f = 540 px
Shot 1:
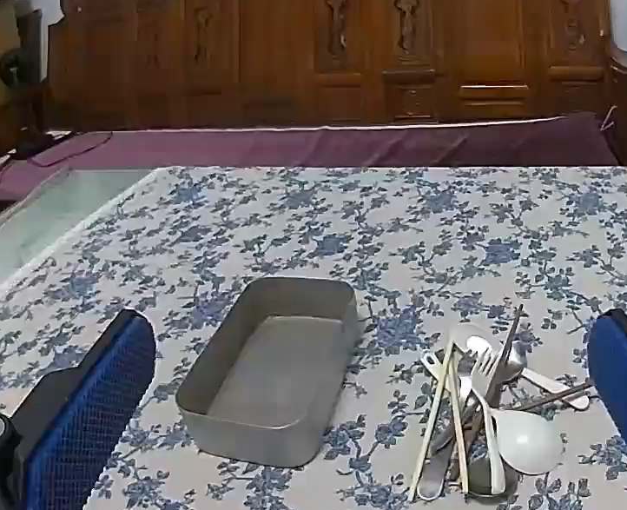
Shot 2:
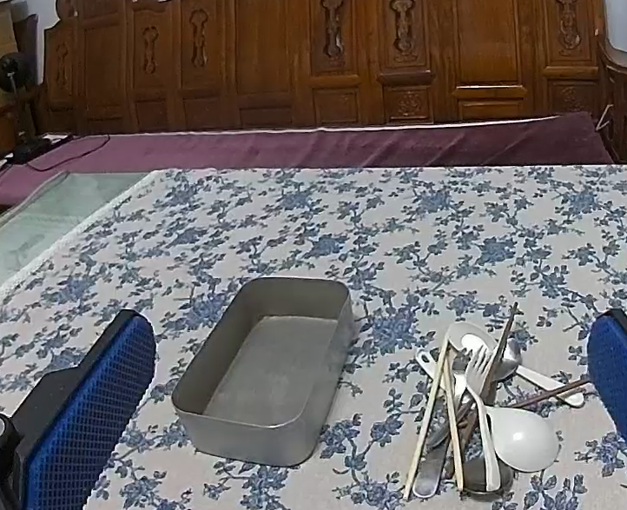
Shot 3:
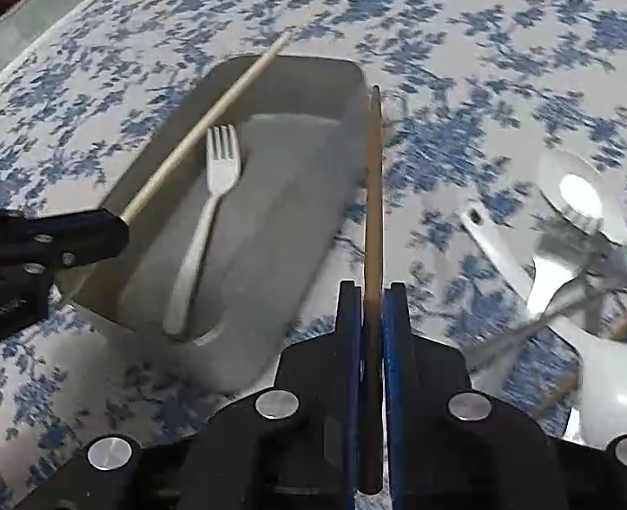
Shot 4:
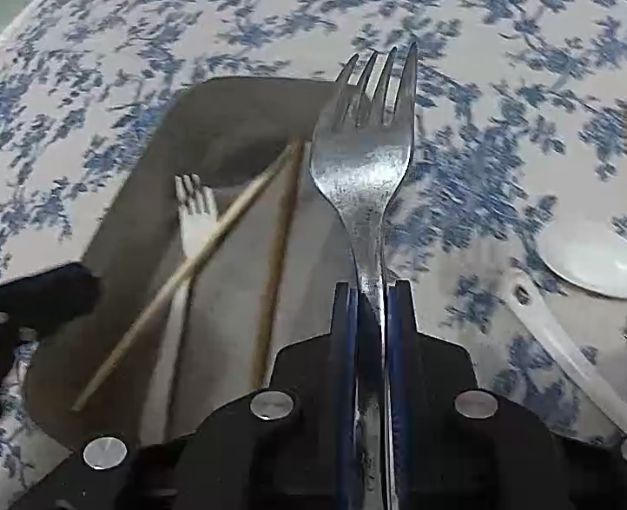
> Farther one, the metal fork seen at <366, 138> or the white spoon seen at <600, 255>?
white spoon
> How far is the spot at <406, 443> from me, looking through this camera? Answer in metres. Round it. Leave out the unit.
0.08
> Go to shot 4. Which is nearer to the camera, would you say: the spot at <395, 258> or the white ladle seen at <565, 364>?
white ladle seen at <565, 364>
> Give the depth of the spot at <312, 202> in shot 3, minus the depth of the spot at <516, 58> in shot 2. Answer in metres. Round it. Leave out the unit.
-1.09
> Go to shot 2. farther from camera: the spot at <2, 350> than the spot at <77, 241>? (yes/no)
no
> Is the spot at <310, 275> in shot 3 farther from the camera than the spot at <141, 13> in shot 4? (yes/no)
no
